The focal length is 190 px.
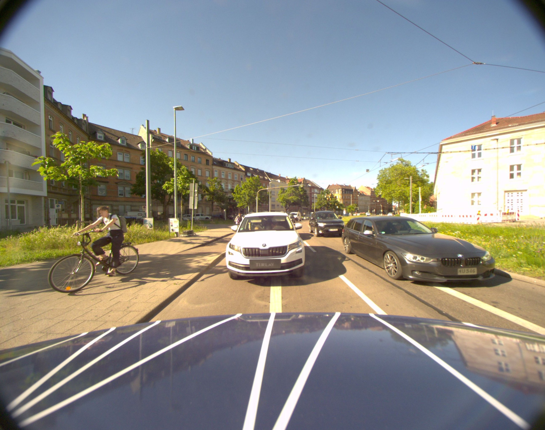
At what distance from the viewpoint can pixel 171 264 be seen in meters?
6.45

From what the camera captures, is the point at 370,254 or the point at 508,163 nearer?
the point at 370,254

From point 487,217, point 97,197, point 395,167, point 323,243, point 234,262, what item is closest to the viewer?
point 234,262

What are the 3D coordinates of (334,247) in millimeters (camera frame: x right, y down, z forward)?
(2918, 1455, 9178)

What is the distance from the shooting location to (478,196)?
94.1ft

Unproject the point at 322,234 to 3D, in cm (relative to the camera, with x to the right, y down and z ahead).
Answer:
(295, 104, 1163)

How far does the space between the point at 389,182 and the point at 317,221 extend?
56833 millimetres

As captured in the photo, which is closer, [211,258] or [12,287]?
[12,287]

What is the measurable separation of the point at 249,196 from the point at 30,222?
28.3 meters

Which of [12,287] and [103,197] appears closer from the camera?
[12,287]

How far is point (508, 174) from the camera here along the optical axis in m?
26.4

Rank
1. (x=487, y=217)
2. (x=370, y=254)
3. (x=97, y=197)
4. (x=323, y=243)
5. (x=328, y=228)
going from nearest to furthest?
(x=370, y=254), (x=323, y=243), (x=328, y=228), (x=487, y=217), (x=97, y=197)

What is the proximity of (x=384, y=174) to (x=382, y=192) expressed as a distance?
636 centimetres

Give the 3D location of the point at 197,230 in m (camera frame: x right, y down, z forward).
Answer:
(-7.31, 1.23, 18.36)

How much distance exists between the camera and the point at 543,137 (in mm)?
24497

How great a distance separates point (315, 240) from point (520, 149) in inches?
1389

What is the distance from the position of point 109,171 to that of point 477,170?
43.5 metres

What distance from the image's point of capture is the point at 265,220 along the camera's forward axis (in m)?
5.70

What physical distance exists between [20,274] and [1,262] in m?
2.64

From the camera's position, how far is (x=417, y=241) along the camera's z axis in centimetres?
468

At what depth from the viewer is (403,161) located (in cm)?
5764

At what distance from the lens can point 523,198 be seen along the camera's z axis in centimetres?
2581

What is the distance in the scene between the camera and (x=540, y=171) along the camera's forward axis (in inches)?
973
